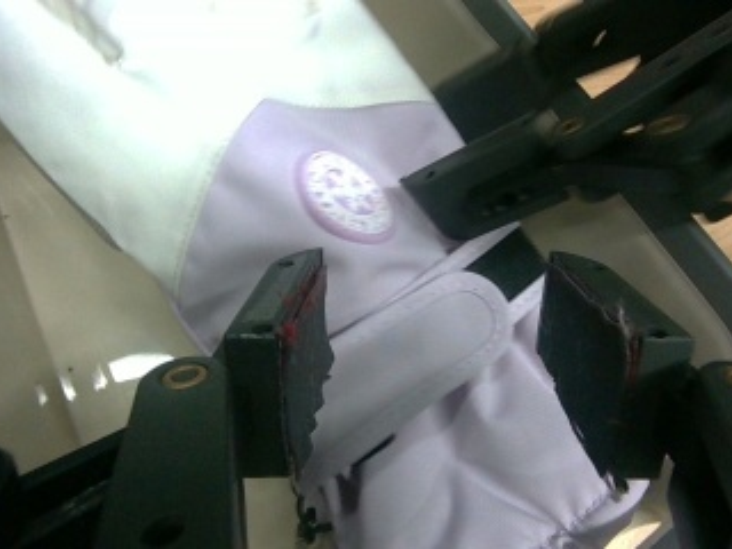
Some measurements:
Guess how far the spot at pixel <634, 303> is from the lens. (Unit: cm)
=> The spot at pixel <634, 303> has a depth from the camera of 7.8 centimetres.
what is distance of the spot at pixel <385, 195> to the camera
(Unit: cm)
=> From the lens, the spot at pixel <385, 195> is about 12.6 centimetres away.
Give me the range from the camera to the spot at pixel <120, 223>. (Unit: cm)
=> From the lens, the spot at pixel <120, 223> is about 11.9 centimetres away.
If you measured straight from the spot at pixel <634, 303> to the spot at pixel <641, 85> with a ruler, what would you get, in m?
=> Measured point to point, the spot at pixel <634, 303> and the spot at pixel <641, 85> are 0.051 metres apart.
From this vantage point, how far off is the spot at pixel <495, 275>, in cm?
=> From where the picture was taken, the spot at pixel <495, 275> is about 13.2 centimetres away.
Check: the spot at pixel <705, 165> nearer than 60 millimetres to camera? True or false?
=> false
